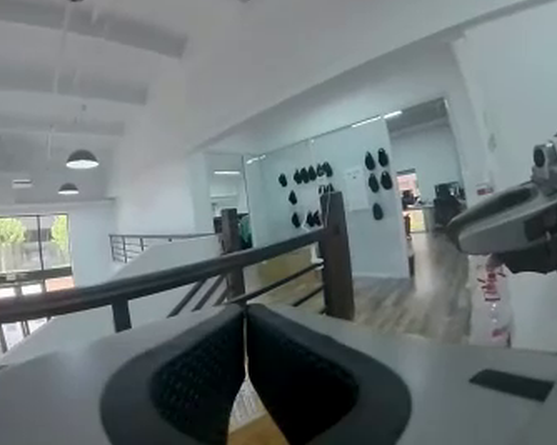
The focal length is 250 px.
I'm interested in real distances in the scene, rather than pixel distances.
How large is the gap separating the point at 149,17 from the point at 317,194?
3.60 m

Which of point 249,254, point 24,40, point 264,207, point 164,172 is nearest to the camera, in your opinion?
point 249,254

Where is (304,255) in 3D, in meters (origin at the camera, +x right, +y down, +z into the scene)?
(0.432, 0.559, 4.269)

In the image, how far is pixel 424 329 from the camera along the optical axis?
2.07 meters

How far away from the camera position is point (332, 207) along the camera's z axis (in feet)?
6.49

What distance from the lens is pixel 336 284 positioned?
1.94 m

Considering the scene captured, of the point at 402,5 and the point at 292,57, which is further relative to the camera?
the point at 292,57

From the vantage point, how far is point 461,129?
101.01 inches

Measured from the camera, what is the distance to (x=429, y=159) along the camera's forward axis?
5951 mm

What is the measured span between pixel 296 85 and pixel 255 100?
0.49 meters

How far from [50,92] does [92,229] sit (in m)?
3.56

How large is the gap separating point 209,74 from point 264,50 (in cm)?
94.1

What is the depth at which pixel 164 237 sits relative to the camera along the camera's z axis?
4.16 metres

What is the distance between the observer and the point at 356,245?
392.9 centimetres

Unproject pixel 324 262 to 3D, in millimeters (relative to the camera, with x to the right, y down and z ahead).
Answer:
(327, 287, 1824)

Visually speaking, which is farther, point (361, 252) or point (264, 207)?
point (264, 207)

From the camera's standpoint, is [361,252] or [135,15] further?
[361,252]

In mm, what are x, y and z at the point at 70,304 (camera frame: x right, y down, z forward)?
(-646, 288, 644)

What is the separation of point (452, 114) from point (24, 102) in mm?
6656

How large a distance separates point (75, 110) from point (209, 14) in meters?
3.34

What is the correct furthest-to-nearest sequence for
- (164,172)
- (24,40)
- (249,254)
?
1. (164,172)
2. (24,40)
3. (249,254)

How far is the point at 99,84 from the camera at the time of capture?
323.2 centimetres

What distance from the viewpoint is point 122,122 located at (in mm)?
4639
